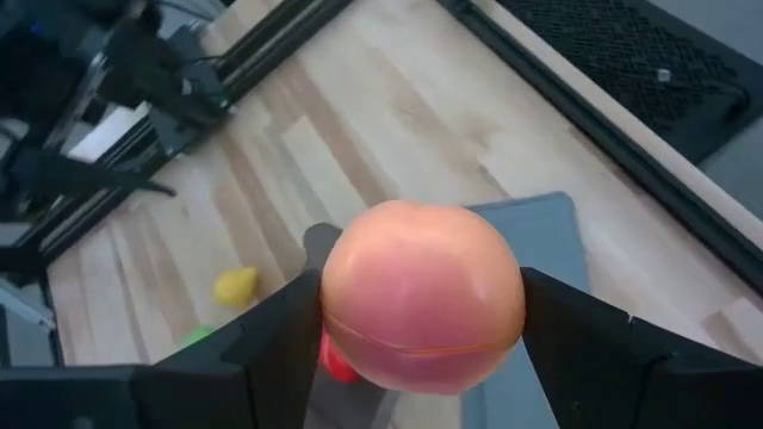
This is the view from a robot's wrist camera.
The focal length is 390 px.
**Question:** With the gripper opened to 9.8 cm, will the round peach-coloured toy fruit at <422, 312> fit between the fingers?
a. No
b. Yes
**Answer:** b

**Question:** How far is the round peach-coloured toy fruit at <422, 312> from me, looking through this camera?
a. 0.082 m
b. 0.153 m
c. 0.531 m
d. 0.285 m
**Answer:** a

